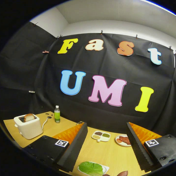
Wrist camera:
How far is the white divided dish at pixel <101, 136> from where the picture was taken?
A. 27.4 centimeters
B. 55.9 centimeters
B. 55.9 centimeters
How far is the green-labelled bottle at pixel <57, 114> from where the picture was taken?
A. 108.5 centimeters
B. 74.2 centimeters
B. 74.2 centimeters
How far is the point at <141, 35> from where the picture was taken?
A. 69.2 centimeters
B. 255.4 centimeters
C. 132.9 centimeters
A. 69.2 centimeters
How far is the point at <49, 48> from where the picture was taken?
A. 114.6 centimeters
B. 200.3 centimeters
A. 114.6 centimeters
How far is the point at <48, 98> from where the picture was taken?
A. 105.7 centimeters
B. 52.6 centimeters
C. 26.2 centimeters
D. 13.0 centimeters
A. 105.7 centimeters
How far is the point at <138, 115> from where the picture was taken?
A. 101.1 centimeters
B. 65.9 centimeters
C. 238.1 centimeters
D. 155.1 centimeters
B. 65.9 centimeters
